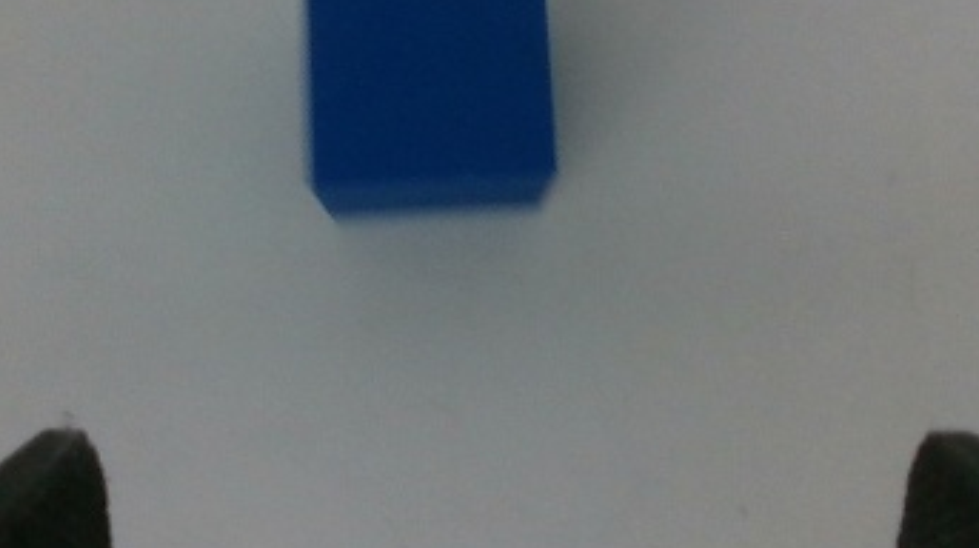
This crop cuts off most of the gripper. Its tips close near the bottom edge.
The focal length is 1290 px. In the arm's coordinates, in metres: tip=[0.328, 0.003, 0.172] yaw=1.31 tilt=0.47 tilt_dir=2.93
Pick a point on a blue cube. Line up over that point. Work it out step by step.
Blue cube: at (429, 81)
Going straight down, the gripper lands at: (483, 416)
Offset right in the image ~ -0.011 m
Offset up in the image ~ 0.067 m
Image right, in the arm's axes = (cos(yaw), sin(yaw)) = (cos(1.31), sin(1.31)) = (0.258, 0.966)
Image up, in the arm's axes = (-sin(yaw), cos(yaw)) = (-0.966, 0.258)
Move = offset right * image right + offset up * image up = -0.011 * (0.258, 0.966) + 0.067 * (-0.966, 0.258) = (-0.068, 0.007) m
Goal = tip + move = (0.328, 0.003) + (-0.068, 0.007) = (0.260, 0.010) m
Length of the move = sqrt((-0.068)**2 + 0.007**2) = 0.068 m
Lined up already (within 0.02 m)? 0.068 >= 0.02, so no
